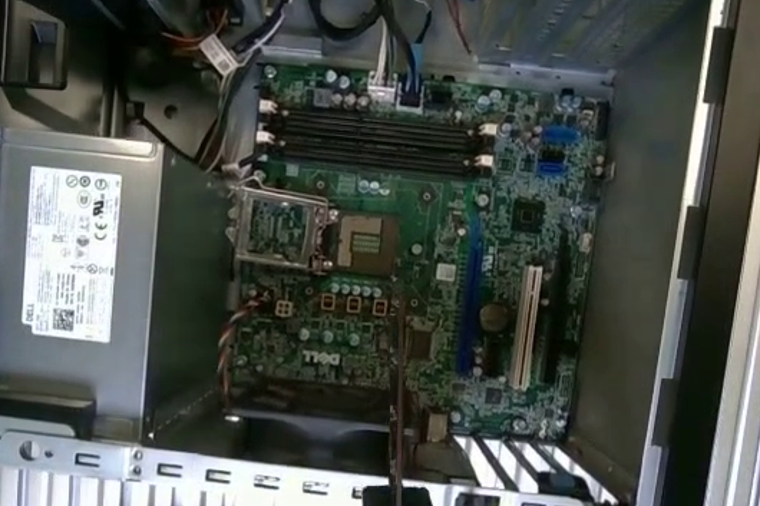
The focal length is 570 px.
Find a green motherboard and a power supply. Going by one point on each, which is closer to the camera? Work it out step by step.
Green motherboard: pixel (399, 283), depth ≈ 40.2 cm
Power supply: pixel (68, 267), depth ≈ 26.3 cm
Compare the depths: 26.3 < 40.2
Closer: power supply
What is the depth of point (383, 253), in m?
0.398
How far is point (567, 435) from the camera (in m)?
0.410
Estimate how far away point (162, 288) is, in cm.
27.6
